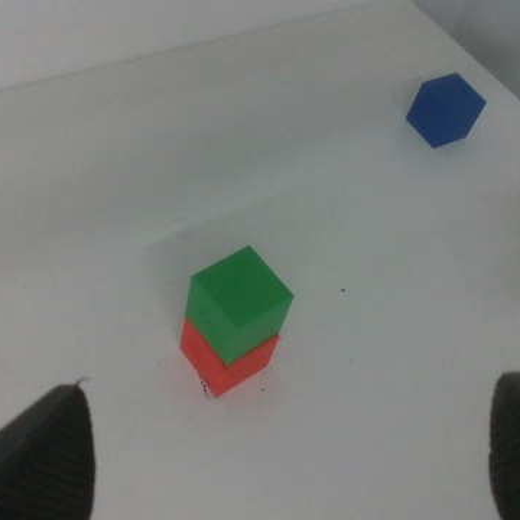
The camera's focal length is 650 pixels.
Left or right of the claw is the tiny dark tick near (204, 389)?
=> left
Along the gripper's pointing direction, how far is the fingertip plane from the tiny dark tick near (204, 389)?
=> about 324 millimeters
